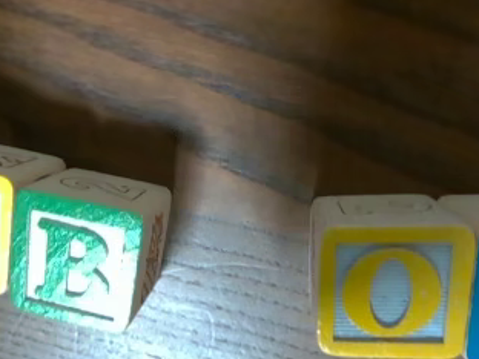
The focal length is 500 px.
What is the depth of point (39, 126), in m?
0.14
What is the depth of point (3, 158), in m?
0.12
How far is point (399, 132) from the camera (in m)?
0.12
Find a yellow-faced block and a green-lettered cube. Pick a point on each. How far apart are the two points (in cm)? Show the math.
Yellow-faced block: pixel (395, 246), depth ≈ 9.9 cm
Green-lettered cube: pixel (91, 215), depth ≈ 10.8 cm
Offset across the image ≈ 6.3 cm
Depth offset = 10.8 - 9.9 = 0.9 cm
Total distance = √(offset across the image² + depth offset²) = √(6.3² + 0.9²) = 6.4 cm
